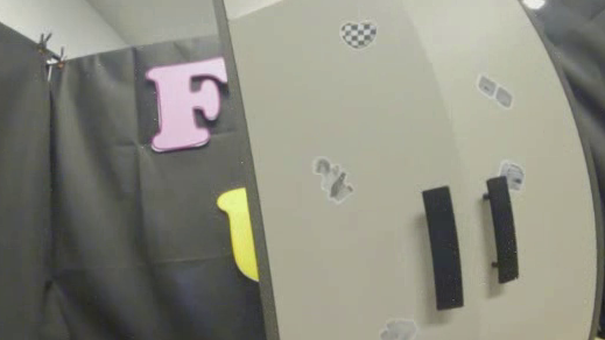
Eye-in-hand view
more distant of point (492, 58) / point (35, 127): point (35, 127)
closer one (point (23, 49), point (483, 292)): point (483, 292)
point (217, 310) camera depth: 87.4 cm
point (331, 311) distance from viewpoint: 46.9 cm
